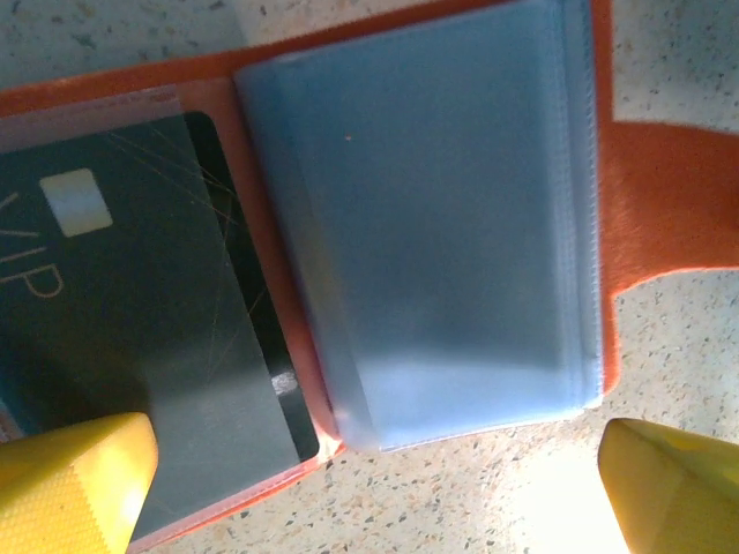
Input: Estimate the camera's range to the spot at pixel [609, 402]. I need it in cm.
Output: 18.0 cm
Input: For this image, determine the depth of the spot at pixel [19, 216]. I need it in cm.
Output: 7.7 cm
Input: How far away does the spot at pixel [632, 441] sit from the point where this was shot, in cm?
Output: 8.2 cm
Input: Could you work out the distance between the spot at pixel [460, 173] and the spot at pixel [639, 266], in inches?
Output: 2.1 in
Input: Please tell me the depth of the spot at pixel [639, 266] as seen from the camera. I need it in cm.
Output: 11.0 cm
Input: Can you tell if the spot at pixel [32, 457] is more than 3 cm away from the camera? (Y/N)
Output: Y
